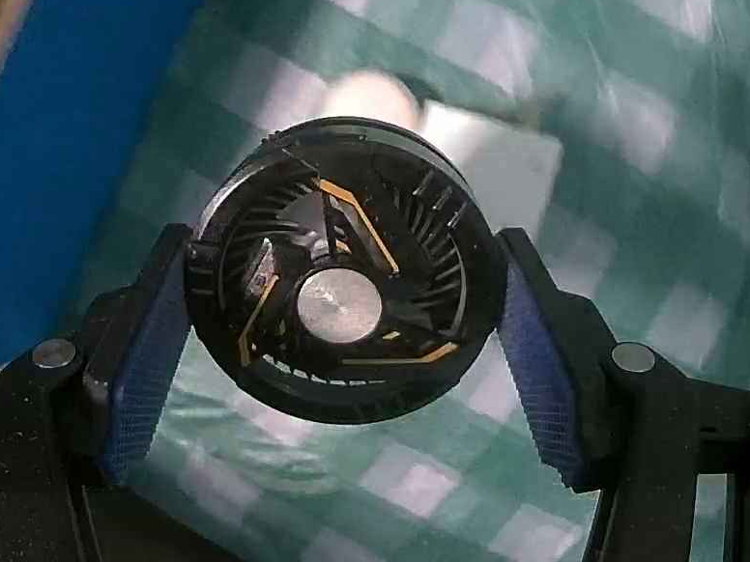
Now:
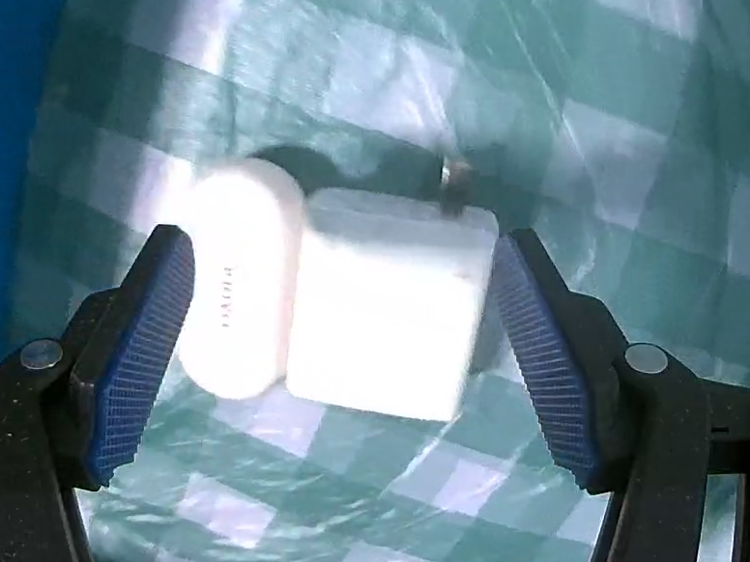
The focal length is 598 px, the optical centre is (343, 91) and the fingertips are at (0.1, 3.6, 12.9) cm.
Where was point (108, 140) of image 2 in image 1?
[252, 53]
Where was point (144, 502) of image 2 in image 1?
[196, 394]
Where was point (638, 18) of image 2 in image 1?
[664, 20]
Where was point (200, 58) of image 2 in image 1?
[345, 0]
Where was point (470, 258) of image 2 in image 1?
[539, 169]
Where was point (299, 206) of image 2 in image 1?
[411, 114]
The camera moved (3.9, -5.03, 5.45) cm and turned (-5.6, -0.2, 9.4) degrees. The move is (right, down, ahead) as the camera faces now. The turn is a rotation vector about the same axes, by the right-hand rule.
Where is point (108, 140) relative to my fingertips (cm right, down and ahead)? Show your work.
Match in image 1: (252, 53)
Lens distortion: too large to triangulate
Depth ≈ 19.0 cm
Right of the camera ≈ -7.9 cm
Down from the camera ≈ 1.7 cm
From the fingertips = (right, down, depth) − fingertips = (-7.9, 1.7, 19.0) − (0.1, 3.6, 12.9) = (-8.0, -1.9, 6.1) cm
If I closed now, would that point be between the fingertips? no
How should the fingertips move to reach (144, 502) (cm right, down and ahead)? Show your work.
Match in image 1: (196, 394)
Lens distortion: too large to triangulate
Depth ≈ 19.2 cm
Right of the camera ≈ -8.1 cm
Down from the camera ≈ 16.9 cm
From the fingertips = (right, down, depth) − fingertips = (-8.1, 16.9, 19.2) − (0.1, 3.6, 12.9) = (-8.2, 13.3, 6.3) cm
If I closed now, would that point be between the fingertips? no
